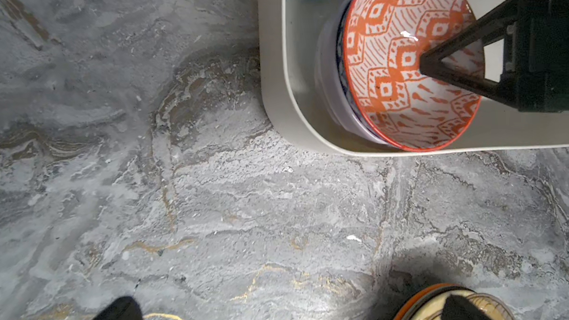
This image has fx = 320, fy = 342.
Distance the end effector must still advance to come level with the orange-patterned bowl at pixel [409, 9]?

Around 19.4 centimetres

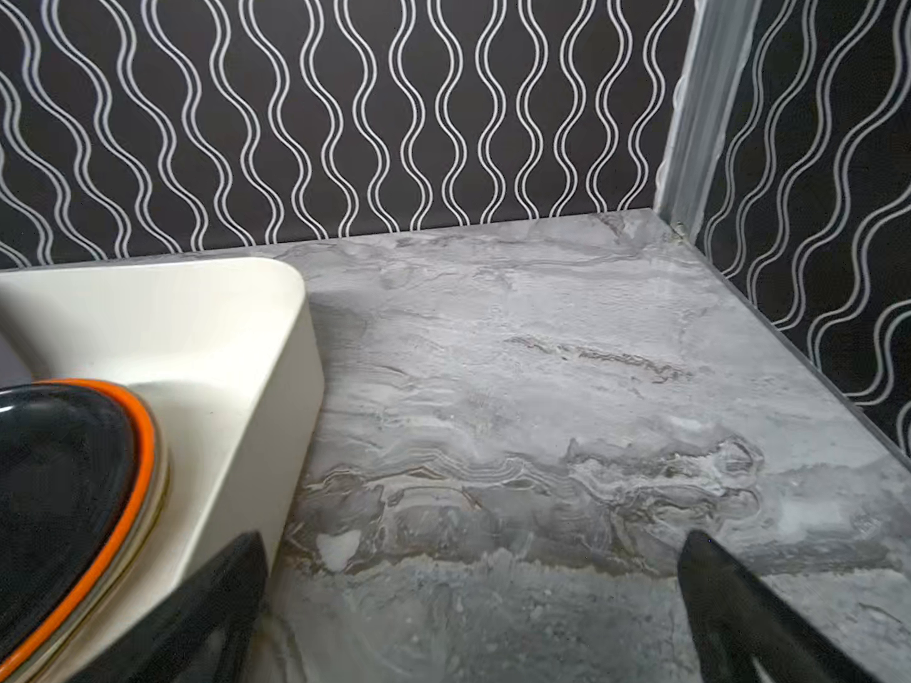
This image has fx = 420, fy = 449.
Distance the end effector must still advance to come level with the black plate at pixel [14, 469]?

Around 8.4 centimetres

